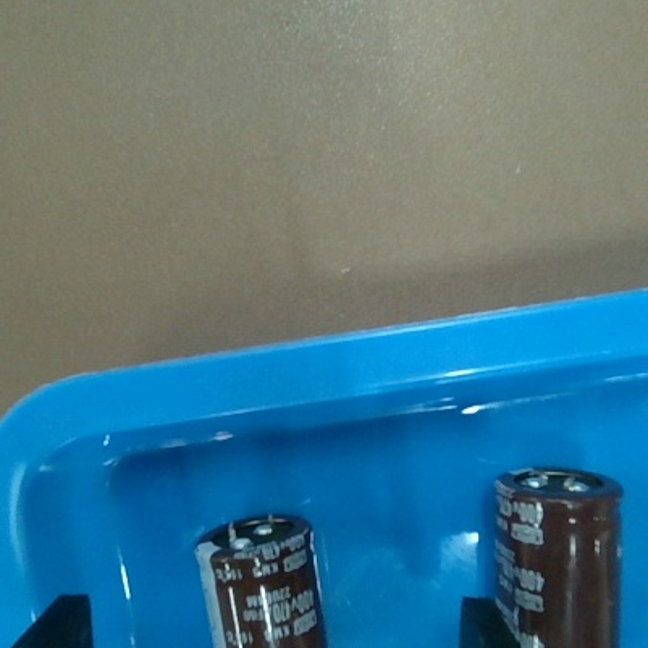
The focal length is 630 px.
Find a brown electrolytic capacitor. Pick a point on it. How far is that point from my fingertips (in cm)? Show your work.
Where the fingertips would meet: at (276, 631), depth ~ 16.4 cm
Brown electrolytic capacitor: at (270, 622), depth ~ 14.9 cm
Forward = object depth - fingertip depth = 14.9 - 16.4 = -1.5 cm
Right of the fingertips ~ 0.0 cm
Down from the fingertips ~ -0.8 cm
Distance = sqrt(forward**2 + right**2 + down**2) = sqrt((-1.5)**2 + 0.0**2 + (-0.8)**2) = 1.7 cm
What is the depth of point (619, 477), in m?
0.170
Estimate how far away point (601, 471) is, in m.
0.170
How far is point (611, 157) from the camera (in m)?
0.161
